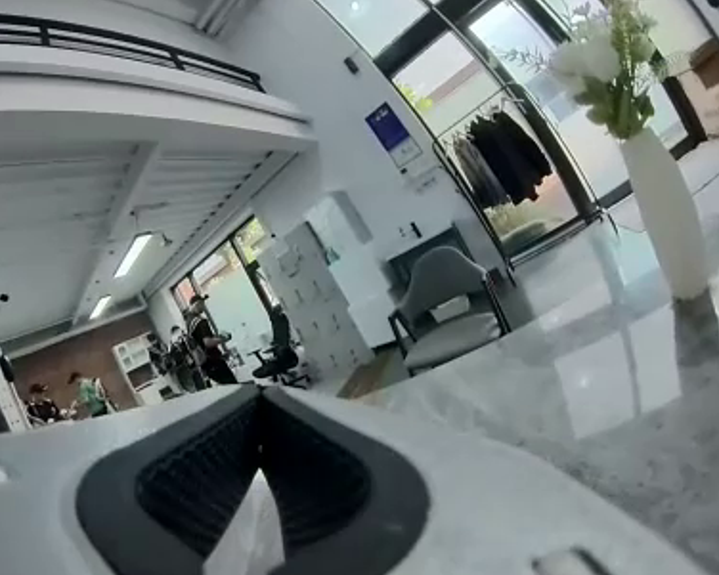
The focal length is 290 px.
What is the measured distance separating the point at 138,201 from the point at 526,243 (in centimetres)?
418.0

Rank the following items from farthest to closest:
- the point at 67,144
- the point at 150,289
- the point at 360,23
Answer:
the point at 150,289 → the point at 360,23 → the point at 67,144

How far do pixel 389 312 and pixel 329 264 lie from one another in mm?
809

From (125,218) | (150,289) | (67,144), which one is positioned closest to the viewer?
(67,144)

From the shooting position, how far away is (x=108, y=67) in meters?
0.96

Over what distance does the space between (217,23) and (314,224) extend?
10.639 feet

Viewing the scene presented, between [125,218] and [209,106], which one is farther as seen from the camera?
[125,218]

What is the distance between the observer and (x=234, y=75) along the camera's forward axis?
2708mm

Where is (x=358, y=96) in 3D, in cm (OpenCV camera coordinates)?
(9.8, -206.0, 281.5)

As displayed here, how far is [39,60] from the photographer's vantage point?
59.3cm

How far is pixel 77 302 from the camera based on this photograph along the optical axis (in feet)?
11.46

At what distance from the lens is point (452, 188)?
2.84 m

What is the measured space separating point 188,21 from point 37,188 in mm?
3246

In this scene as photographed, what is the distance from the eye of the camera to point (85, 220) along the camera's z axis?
6.584ft

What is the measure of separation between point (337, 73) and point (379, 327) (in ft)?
9.29

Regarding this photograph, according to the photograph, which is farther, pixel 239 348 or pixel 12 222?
pixel 239 348

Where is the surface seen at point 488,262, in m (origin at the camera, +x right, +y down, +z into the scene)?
(1.290, -0.222, 2.945)

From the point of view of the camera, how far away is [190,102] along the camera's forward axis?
5.225ft

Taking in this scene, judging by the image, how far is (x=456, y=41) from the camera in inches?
98.64

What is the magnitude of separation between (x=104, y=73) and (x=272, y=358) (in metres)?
3.63

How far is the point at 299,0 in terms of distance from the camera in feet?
8.36

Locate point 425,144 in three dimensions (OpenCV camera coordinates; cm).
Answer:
(72.3, -140.1, 278.3)

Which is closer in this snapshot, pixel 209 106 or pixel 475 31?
pixel 209 106
